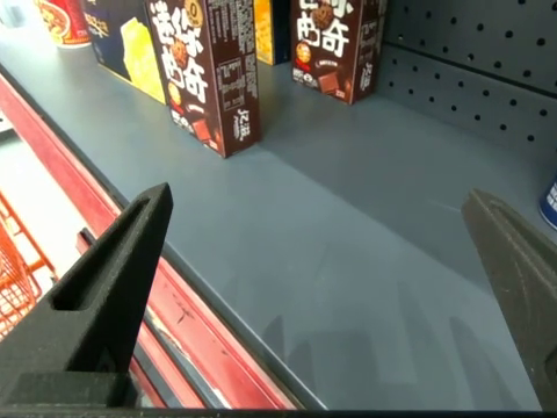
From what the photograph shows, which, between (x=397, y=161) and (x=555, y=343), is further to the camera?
(x=397, y=161)

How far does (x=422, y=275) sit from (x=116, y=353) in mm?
211

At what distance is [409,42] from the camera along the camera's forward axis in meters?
0.376

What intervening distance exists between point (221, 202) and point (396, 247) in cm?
13.7

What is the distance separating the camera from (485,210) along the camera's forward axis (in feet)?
0.352

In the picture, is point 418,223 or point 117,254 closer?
point 117,254

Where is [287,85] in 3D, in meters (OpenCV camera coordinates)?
(0.011, -0.145, 0.448)

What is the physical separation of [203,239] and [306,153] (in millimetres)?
129

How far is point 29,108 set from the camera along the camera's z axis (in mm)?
419

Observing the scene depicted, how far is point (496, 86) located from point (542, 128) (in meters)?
0.054

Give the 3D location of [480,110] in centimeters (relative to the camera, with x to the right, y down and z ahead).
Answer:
(19.2, -9.3, 35.5)

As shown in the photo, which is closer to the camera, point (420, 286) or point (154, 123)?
point (420, 286)

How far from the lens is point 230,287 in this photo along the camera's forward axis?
0.814ft

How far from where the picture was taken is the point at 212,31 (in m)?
0.269

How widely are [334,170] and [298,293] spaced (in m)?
0.128

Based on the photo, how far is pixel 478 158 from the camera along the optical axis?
13.39 inches

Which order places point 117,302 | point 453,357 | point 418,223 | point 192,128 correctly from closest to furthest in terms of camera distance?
point 117,302 → point 453,357 → point 418,223 → point 192,128

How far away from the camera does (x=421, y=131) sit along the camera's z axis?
0.373m

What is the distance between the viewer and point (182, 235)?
0.281m

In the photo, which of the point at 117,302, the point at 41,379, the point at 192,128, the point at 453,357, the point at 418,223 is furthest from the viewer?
the point at 192,128

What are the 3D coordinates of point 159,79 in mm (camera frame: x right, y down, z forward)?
(-121, -133, 397)

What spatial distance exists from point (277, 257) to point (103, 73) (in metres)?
0.357

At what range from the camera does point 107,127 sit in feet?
1.271
